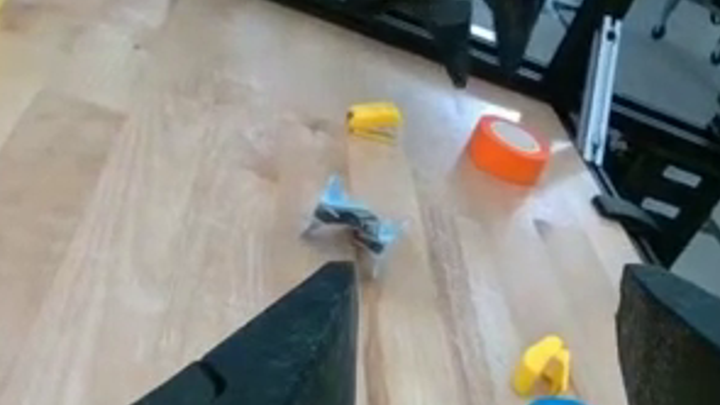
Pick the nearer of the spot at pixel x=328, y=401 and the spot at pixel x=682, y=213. the spot at pixel x=328, y=401
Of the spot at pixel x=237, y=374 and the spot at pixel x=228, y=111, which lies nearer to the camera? the spot at pixel x=237, y=374
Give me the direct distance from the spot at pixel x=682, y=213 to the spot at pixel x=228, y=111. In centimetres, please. 56.3 centimetres
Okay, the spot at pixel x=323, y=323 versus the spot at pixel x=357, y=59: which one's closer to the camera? the spot at pixel x=323, y=323
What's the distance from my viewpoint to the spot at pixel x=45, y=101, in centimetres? 44.7 centimetres
